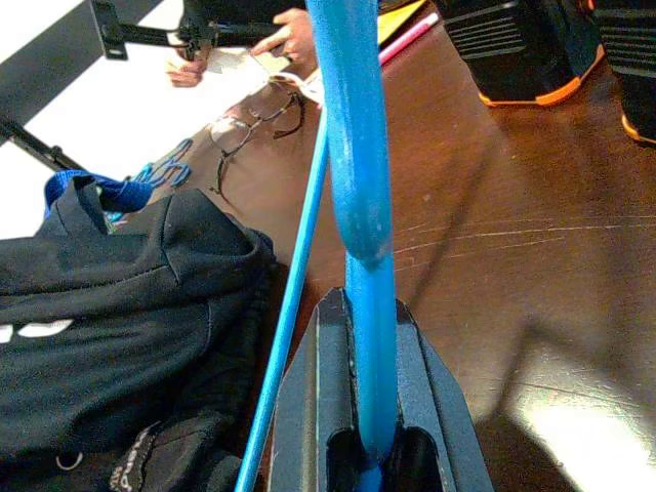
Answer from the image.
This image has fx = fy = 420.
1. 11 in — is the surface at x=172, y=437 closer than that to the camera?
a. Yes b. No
a
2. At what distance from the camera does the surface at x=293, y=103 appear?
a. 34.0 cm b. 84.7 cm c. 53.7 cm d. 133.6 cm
c
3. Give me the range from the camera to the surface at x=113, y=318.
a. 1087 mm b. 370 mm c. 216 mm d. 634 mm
c
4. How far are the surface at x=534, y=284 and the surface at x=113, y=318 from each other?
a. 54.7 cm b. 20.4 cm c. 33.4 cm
b
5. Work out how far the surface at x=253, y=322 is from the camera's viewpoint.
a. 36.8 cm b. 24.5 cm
b
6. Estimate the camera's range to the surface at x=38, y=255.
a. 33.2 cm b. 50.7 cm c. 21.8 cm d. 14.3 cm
c
